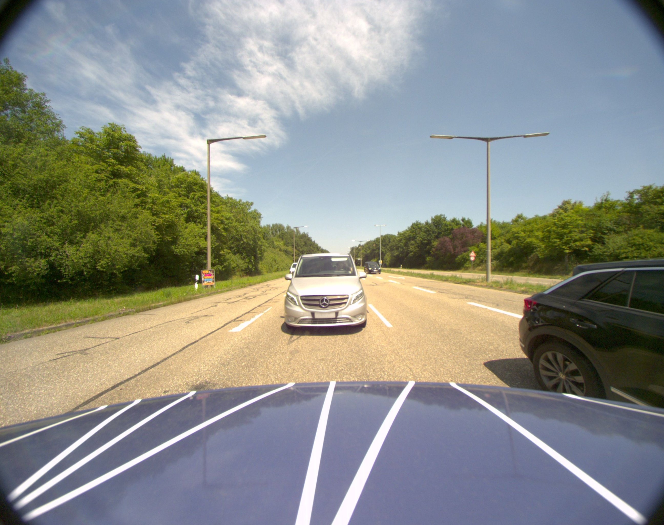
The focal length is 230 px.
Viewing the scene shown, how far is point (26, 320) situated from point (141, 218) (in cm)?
667

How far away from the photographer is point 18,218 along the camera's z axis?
26.6 feet

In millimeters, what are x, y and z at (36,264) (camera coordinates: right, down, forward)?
(-10970, -31, 8628)

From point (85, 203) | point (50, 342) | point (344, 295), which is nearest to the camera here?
point (344, 295)

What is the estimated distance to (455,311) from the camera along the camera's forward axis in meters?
7.52

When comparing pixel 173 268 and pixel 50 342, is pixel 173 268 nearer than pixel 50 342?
No

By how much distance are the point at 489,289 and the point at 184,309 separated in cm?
1478

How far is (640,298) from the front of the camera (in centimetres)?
186

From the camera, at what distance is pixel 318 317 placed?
4.73 m

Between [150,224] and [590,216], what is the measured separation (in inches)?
1516

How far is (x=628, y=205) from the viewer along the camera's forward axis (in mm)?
23215

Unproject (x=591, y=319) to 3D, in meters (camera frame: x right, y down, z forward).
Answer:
(2.40, 0.50, 2.16)

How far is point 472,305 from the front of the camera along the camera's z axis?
28.3 ft

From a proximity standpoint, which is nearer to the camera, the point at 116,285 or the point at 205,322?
the point at 205,322

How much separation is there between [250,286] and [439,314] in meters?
13.9

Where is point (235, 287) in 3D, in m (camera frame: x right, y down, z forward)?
(-6.62, 1.52, 15.77)

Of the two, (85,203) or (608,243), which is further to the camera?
(608,243)

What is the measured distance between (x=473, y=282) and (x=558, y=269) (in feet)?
62.1

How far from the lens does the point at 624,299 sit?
1.94m

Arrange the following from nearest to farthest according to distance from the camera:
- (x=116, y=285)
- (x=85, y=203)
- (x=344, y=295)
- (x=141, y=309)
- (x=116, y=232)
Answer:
1. (x=344, y=295)
2. (x=141, y=309)
3. (x=85, y=203)
4. (x=116, y=232)
5. (x=116, y=285)

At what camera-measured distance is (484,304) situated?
877 centimetres

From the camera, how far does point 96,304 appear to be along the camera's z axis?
9071 millimetres

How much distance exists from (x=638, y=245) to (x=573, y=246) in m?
3.81
